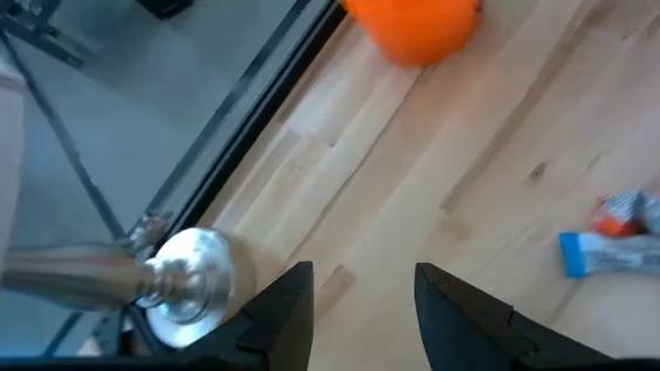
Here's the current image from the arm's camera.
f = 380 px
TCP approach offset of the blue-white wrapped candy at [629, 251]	133 mm.
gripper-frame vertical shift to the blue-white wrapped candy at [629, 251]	56 mm down.
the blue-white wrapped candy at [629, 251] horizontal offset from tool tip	192 mm right.
